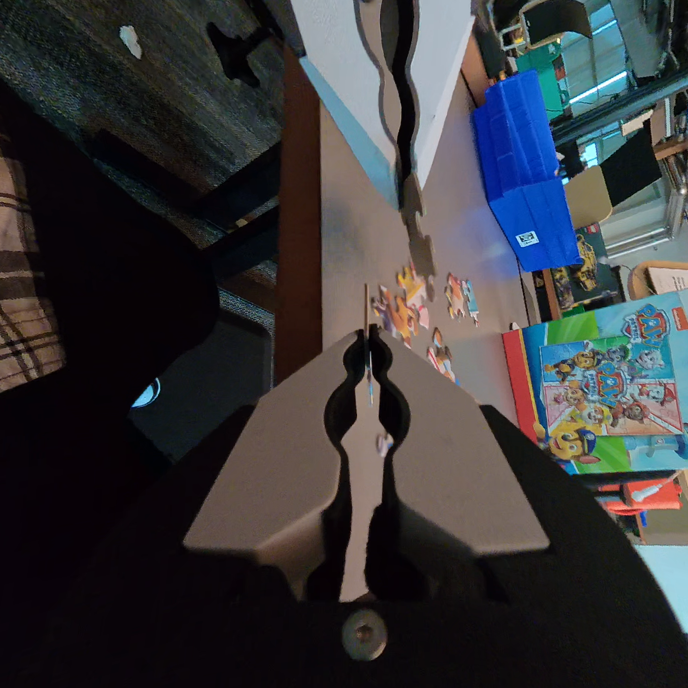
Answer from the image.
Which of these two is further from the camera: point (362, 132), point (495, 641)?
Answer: point (362, 132)
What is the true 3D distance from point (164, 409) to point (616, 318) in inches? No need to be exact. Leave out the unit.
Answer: 32
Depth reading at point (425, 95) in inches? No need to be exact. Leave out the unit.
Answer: 6
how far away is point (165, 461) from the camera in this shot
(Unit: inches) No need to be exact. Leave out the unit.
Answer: 10
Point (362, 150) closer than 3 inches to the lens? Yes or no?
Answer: No.
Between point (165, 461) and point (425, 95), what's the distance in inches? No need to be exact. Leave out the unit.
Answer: 10
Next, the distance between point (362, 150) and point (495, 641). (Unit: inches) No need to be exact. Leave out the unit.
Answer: 6
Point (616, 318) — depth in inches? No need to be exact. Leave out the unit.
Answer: 16
